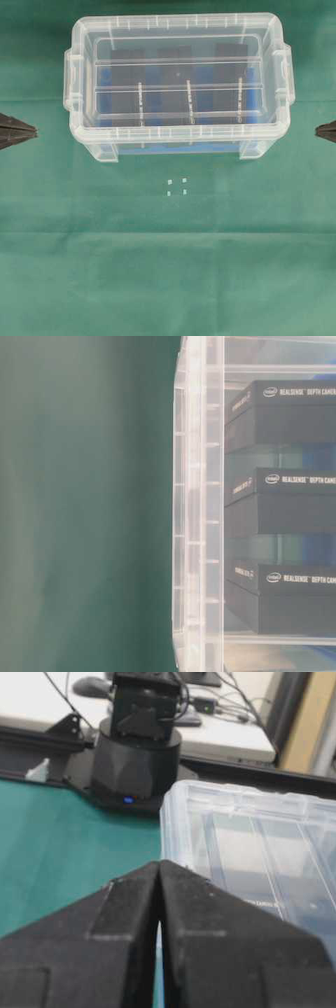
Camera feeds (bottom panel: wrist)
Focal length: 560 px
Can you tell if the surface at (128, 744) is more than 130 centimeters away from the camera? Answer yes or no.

no

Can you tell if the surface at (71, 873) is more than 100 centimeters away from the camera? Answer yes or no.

no

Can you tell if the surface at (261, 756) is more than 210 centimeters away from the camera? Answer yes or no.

no

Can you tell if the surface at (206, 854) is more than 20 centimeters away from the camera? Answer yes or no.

yes

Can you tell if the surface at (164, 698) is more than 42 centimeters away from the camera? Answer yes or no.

yes

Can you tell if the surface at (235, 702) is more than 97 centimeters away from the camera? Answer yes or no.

yes

